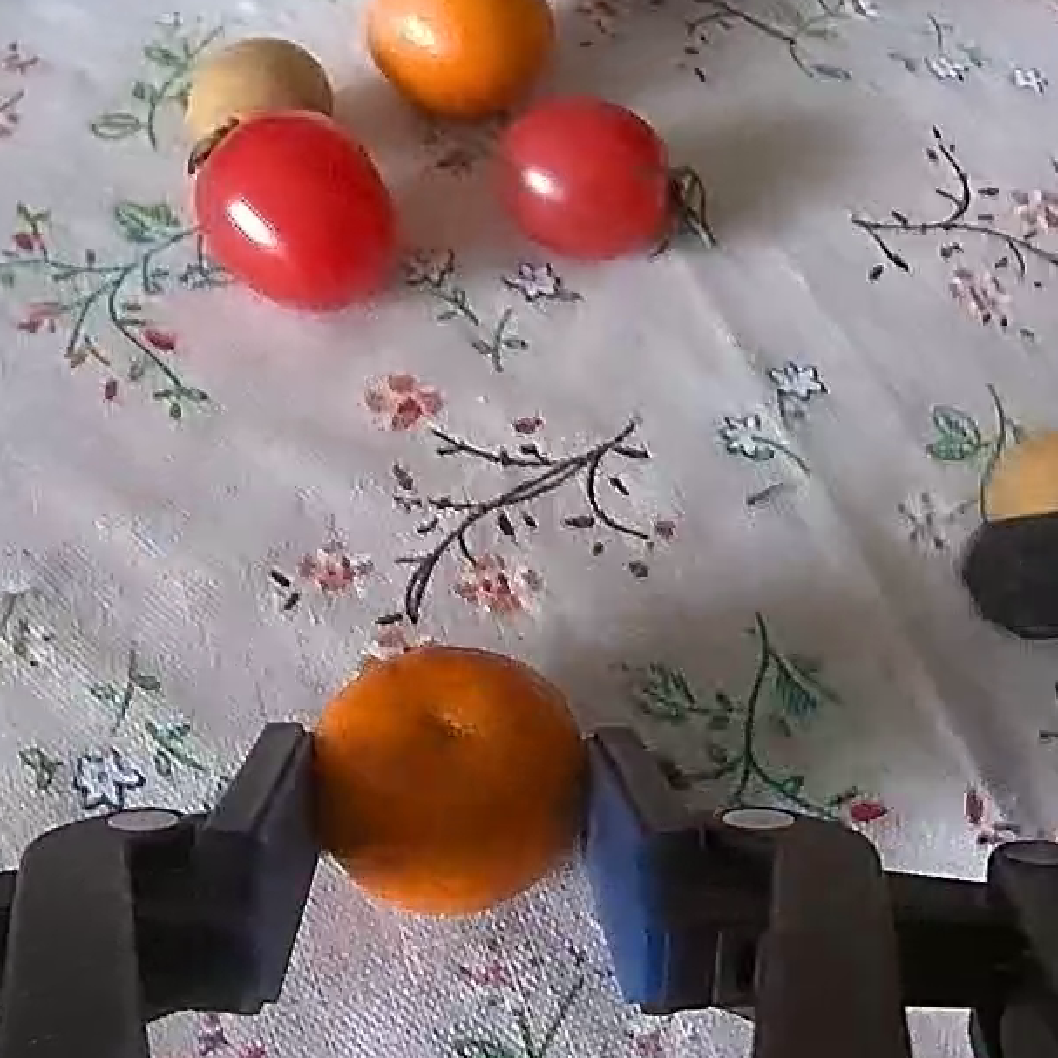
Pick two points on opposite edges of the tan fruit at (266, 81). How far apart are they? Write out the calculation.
Real size ≈ 2.5 cm
Opposite edges: (186, 105), (322, 66)
Size in pixels = sqrt((322 - 186)^2 + (105 - 66)^2) = 141 px
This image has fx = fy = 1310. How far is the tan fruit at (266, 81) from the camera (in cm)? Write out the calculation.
Depth = focal length * real size / size in pixels = 1310 * 2.5 / 141 = 23.2 cm
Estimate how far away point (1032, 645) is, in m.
0.18
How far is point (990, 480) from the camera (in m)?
0.18
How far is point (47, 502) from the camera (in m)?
0.19
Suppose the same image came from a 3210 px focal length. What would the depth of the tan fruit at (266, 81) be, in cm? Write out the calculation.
Depth = focal length * real size / size in pixels = 3210 * 2.5 / 141 = 56.9 cm
